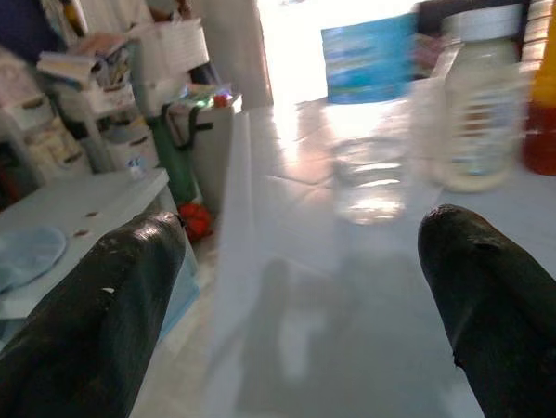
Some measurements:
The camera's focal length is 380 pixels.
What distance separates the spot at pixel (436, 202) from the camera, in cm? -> 30.8cm
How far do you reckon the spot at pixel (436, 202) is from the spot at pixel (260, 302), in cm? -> 17.2cm
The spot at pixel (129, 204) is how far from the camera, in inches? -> 41.9in
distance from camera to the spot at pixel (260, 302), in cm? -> 23.4cm
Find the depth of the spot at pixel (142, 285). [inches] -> 2.9in
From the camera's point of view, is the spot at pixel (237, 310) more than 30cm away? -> no
